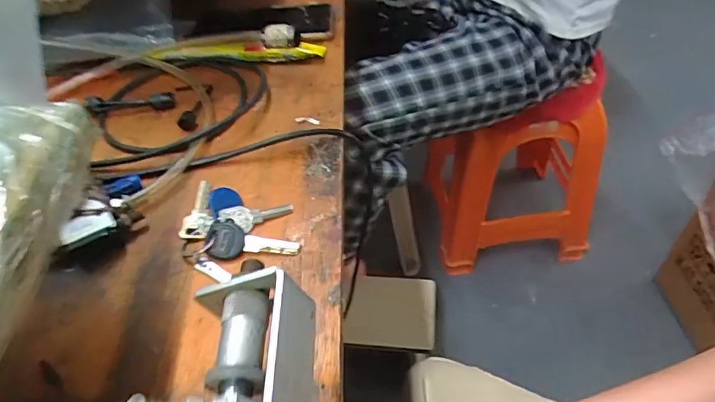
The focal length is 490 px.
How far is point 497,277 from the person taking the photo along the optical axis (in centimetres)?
117.0

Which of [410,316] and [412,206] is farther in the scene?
[412,206]

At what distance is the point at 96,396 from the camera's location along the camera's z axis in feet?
0.963

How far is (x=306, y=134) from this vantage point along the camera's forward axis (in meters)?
0.437

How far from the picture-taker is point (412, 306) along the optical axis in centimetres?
93.1

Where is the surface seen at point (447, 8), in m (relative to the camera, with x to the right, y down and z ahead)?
(0.164, -0.353, 0.895)

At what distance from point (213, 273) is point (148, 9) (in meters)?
0.357

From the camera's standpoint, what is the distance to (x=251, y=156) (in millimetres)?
426

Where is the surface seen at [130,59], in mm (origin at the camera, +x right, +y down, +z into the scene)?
(-249, -154, 537)

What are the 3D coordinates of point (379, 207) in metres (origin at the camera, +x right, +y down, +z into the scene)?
(0.032, 0.010, 0.730)

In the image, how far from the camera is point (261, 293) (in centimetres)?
25.5

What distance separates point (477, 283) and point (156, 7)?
35.38 inches

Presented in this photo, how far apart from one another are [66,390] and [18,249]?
13.3 cm

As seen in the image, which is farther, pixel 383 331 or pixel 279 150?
pixel 383 331

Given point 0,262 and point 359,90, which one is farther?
point 359,90

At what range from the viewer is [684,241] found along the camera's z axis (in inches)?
39.83

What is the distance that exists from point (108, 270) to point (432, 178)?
1.151 m

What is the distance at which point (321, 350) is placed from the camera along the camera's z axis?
0.306 metres

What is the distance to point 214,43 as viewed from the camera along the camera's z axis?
1.770ft

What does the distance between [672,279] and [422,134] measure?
2.413 ft

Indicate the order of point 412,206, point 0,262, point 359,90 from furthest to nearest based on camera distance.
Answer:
point 412,206, point 359,90, point 0,262

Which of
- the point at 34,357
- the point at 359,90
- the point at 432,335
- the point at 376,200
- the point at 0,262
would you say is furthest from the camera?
the point at 432,335

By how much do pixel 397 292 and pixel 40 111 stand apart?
76.3 centimetres
